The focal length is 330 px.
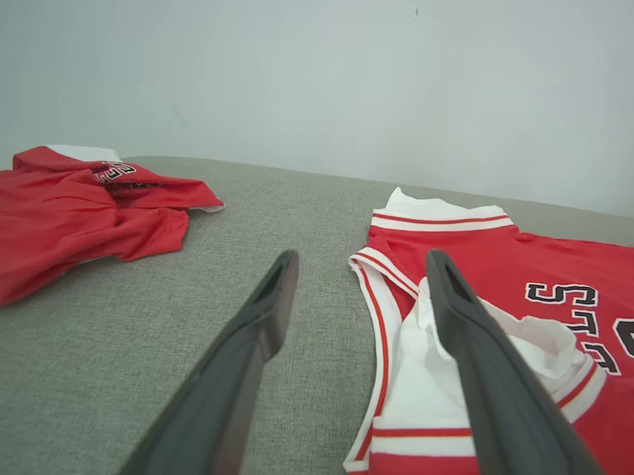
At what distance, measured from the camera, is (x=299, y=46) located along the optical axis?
53.4 centimetres

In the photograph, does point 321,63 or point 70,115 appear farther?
point 70,115

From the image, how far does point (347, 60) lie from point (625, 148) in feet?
1.931

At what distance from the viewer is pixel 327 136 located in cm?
60.3

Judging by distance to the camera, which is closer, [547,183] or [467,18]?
[467,18]

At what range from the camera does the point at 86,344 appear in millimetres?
207

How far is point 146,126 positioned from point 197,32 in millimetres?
193

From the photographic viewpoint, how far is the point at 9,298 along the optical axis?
213 mm

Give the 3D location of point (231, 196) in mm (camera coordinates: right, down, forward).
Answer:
(-93, -46, 365)

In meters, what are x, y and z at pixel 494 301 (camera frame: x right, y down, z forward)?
(0.141, 0.052, 0.246)

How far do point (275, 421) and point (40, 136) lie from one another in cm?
73.3

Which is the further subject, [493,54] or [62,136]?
[62,136]

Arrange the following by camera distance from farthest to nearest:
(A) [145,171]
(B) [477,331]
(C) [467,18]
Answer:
1. (C) [467,18]
2. (A) [145,171]
3. (B) [477,331]

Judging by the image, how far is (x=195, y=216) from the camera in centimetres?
32.0

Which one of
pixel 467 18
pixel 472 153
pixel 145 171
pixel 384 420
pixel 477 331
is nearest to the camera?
pixel 477 331

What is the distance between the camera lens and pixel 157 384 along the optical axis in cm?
19.0

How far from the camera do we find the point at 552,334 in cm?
17.4

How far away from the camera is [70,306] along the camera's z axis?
22.8cm

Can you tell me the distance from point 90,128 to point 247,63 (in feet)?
1.051

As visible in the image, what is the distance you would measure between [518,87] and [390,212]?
0.440m

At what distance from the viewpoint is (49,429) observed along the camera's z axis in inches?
6.72

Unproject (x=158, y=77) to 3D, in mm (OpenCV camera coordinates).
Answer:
(-273, -277, 574)

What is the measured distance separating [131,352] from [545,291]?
0.307 meters
